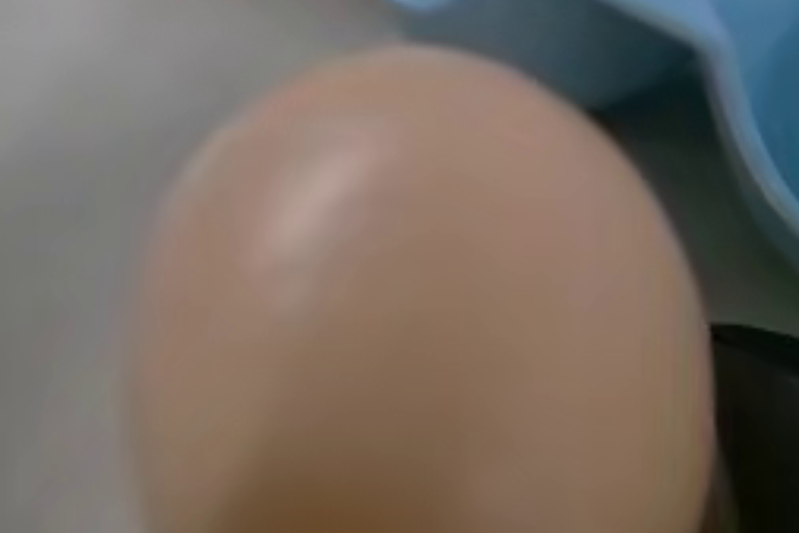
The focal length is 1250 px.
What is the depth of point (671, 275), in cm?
7.9
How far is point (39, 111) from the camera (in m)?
0.145
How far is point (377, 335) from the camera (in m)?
0.075
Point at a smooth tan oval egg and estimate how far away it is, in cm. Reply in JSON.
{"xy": [418, 351], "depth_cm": 7.5}
